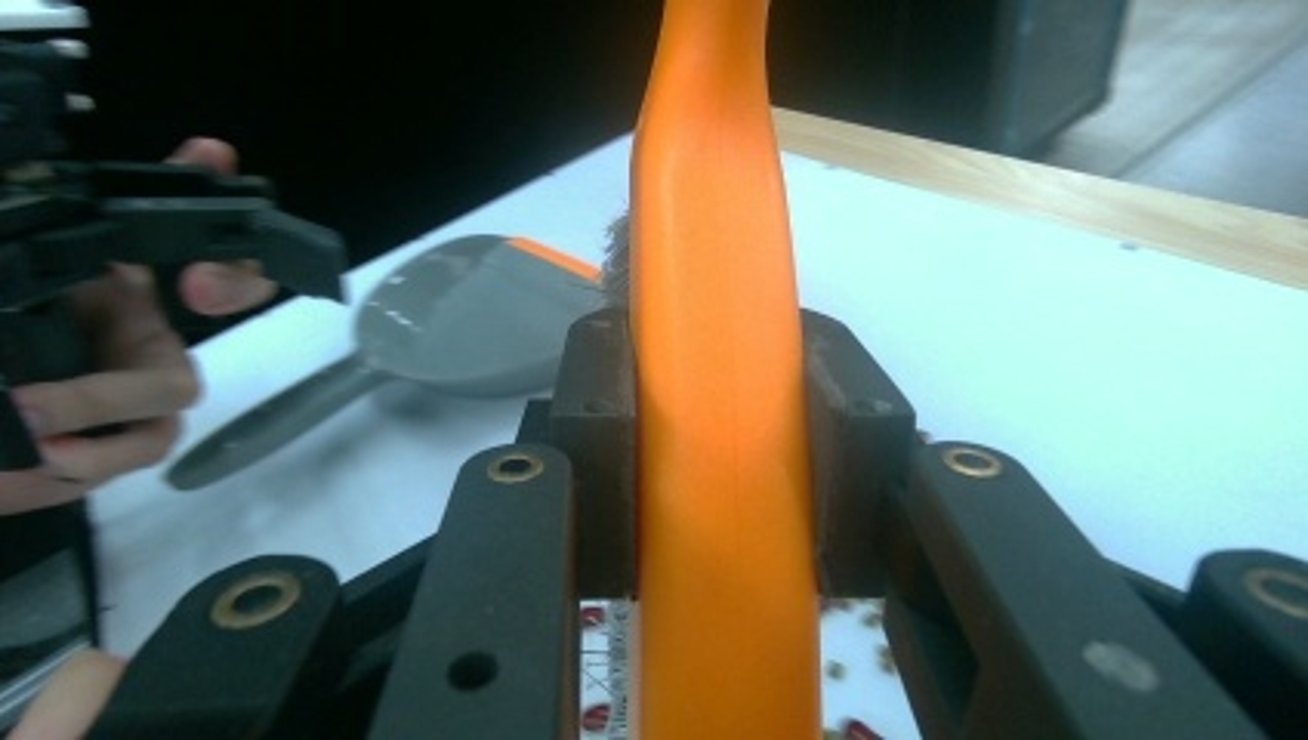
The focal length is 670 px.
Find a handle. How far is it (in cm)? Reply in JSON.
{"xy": [717, 383], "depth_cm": 8.2}
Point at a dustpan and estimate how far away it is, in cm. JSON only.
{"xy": [464, 316], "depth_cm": 42.4}
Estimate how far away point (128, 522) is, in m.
0.337
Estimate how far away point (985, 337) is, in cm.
32.0
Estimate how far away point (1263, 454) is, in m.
0.246
